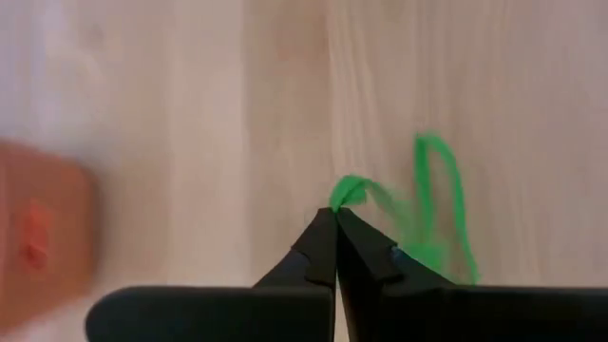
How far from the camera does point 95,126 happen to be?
0.597ft

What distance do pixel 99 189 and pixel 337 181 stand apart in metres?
0.139

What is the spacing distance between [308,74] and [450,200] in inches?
3.78

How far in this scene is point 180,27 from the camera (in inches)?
7.01

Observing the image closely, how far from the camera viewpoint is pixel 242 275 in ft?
0.528

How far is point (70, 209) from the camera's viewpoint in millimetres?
157

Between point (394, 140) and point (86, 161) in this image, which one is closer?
point (394, 140)

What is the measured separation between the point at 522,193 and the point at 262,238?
0.128 meters

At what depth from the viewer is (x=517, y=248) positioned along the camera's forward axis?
0.141 m

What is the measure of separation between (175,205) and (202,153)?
33 mm

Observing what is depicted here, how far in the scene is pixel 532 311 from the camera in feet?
0.115

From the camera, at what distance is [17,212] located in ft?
0.423

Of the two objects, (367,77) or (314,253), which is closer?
(314,253)

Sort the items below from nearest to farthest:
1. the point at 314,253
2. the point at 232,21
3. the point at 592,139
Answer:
1. the point at 314,253
2. the point at 592,139
3. the point at 232,21

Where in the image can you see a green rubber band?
(428,203)

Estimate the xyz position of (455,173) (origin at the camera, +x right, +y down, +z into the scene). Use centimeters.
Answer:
(7.2, 0.0, 14.7)

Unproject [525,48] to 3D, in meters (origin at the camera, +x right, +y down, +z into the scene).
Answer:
(0.106, -0.060, 0.147)

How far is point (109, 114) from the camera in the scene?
181mm
